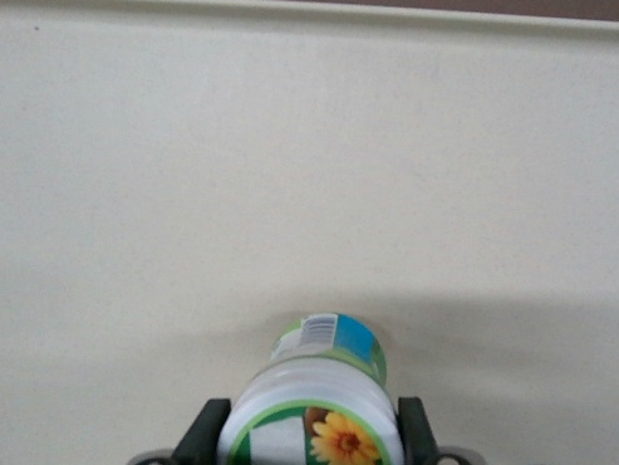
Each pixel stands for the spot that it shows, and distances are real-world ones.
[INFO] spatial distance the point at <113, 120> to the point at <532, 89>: 191 millimetres
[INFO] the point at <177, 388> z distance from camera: 233 millimetres
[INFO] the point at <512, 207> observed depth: 215 millimetres
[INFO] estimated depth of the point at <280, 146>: 223 millimetres
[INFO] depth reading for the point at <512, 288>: 217 millimetres
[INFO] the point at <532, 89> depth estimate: 212 millimetres
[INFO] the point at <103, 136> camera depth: 230 millimetres
